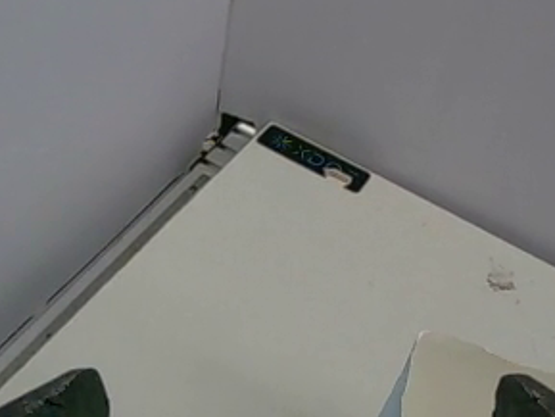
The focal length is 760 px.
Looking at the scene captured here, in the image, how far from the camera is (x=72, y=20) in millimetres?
482

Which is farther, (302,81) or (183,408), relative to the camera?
(302,81)

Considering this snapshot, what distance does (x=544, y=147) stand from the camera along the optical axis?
63.4 centimetres

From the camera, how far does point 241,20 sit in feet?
2.297

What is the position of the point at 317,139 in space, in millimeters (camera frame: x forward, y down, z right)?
(742, -65, 40)

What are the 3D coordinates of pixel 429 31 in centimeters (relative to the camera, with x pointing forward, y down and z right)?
(62.4, -14.1, 12.3)

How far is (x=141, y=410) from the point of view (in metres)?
0.511

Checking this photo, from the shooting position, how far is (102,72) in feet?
1.771

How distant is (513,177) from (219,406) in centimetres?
33.2

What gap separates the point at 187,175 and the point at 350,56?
7.39 inches

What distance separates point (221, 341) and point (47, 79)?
8.60 inches

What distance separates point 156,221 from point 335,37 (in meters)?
0.221

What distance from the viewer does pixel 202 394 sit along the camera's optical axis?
0.528 metres

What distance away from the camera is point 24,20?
17.42 inches

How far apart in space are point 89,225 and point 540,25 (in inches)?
15.07

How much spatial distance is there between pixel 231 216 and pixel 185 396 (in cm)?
18.6

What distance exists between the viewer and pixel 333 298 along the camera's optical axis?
61.1cm

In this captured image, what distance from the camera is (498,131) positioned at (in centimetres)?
64.6

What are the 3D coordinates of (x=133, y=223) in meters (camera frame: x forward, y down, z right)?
(0.679, 0.015, -0.126)

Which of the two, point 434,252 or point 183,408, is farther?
point 434,252

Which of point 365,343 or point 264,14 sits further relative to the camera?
point 264,14

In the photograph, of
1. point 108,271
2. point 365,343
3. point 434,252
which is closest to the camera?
point 365,343

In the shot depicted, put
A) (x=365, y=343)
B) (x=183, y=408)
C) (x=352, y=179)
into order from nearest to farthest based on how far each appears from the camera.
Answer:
(x=183, y=408)
(x=365, y=343)
(x=352, y=179)
